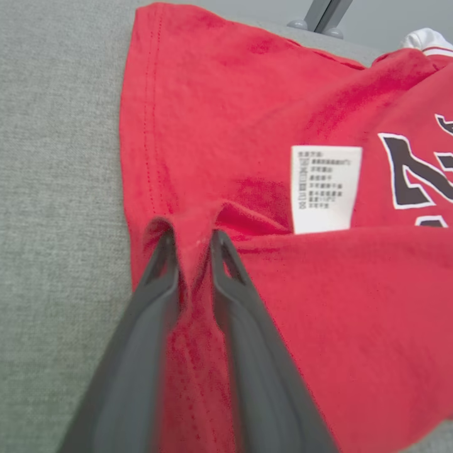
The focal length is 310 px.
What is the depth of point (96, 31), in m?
0.191
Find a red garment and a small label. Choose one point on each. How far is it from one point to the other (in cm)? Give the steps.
Red garment: pixel (433, 318), depth ≈ 12.7 cm
Small label: pixel (324, 173), depth ≈ 11.5 cm
Difference in the image plane ≈ 7.8 cm
Depth difference = 12.7 - 11.5 = 1.2 cm
Distance = sqrt(difference in the image plane^2 + depth difference^2) = sqrt(7.8^2 + 1.2^2) = 7.9 cm
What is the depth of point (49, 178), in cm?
12.8
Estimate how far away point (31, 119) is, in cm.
14.2
